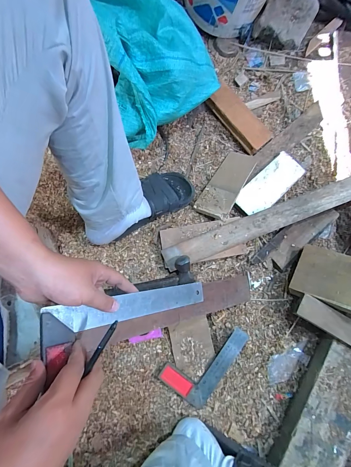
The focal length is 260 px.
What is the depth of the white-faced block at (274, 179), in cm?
72.0
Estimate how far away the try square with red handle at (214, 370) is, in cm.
60.6
